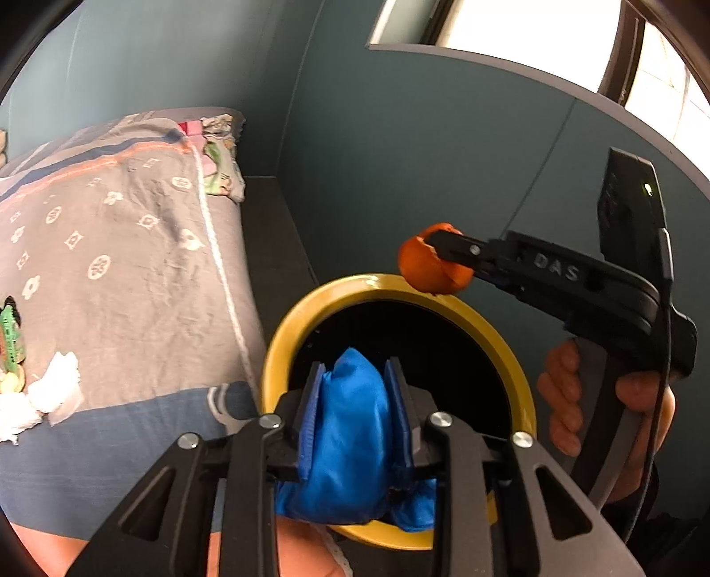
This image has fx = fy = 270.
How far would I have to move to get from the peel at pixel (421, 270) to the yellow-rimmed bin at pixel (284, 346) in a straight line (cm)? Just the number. 11.7
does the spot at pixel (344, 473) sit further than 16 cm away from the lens no
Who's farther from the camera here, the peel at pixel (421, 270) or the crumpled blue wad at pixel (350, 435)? peel
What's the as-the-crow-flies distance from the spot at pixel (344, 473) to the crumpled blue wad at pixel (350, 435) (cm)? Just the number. 1.4
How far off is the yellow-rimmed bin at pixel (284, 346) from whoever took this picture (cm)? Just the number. 20.6
